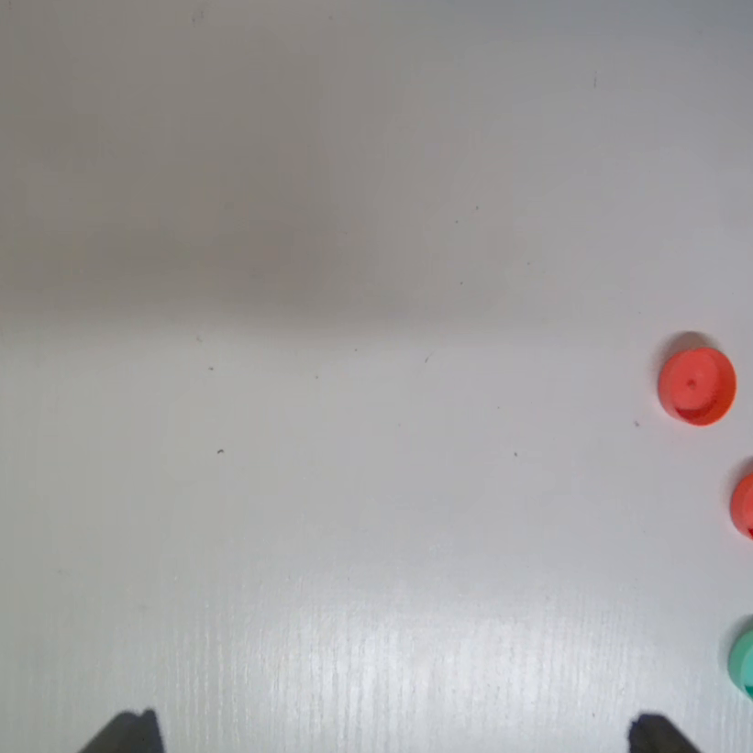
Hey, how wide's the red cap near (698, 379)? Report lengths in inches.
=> 1.1 in
